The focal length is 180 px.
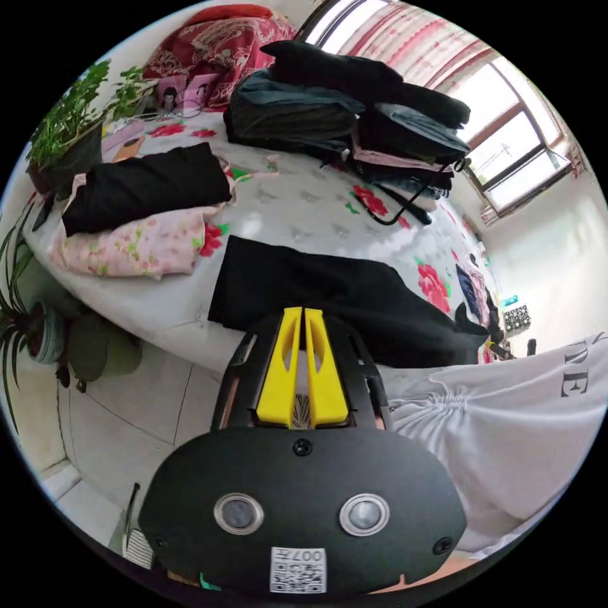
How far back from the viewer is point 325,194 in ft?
1.56

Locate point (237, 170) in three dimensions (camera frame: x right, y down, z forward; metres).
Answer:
(-0.186, -0.373, 0.376)

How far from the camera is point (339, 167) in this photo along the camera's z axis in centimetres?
58.9

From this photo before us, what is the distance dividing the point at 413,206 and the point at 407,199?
0.196ft

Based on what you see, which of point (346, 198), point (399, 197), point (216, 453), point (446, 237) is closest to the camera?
point (216, 453)

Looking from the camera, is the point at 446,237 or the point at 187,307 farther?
the point at 446,237

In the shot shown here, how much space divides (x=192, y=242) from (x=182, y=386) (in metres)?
1.06

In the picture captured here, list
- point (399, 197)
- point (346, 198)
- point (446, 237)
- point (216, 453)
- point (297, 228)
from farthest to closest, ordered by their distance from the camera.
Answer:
point (446, 237), point (399, 197), point (346, 198), point (297, 228), point (216, 453)

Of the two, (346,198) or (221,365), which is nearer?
(221,365)

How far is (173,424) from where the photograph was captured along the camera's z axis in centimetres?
79.3

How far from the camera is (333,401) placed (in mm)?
66

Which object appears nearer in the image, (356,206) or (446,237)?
(356,206)

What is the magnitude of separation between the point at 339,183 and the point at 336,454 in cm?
70.1

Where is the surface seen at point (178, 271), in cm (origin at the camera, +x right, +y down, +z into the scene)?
(-20.2, -6.0, 23.6)

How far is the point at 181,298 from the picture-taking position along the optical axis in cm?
24.3

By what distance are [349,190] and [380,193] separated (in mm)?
212

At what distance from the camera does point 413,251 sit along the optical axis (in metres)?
0.58

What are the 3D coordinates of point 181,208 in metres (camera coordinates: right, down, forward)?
(-0.211, -0.170, 0.228)

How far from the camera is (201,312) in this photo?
0.25m

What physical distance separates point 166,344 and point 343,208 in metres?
0.56

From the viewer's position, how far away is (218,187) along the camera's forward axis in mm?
258

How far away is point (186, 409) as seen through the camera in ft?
2.83

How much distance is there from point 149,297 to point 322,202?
1.555 feet
